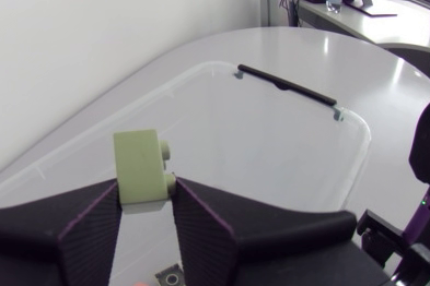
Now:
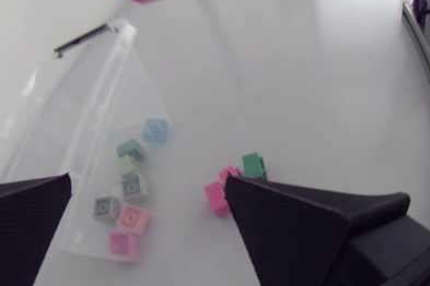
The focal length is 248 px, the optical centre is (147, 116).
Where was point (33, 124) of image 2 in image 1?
[44, 137]
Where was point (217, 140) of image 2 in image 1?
hidden
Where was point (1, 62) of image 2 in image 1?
[35, 47]
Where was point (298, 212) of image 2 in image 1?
on the gripper
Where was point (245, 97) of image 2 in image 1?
hidden
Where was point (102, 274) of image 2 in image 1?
out of view
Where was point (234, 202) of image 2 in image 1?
on the gripper
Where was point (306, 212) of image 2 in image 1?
on the gripper
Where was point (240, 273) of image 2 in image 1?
out of view
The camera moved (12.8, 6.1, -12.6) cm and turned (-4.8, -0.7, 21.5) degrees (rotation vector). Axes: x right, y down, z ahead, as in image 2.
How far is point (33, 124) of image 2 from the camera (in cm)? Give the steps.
Same point in image 1: (44, 137)
Lens distortion: too large to triangulate
Depth by eye ≈ 66.5 cm
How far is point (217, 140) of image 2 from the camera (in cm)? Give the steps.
Same point in image 1: hidden, so can't triangulate
Depth by eye ≈ 33.6 cm
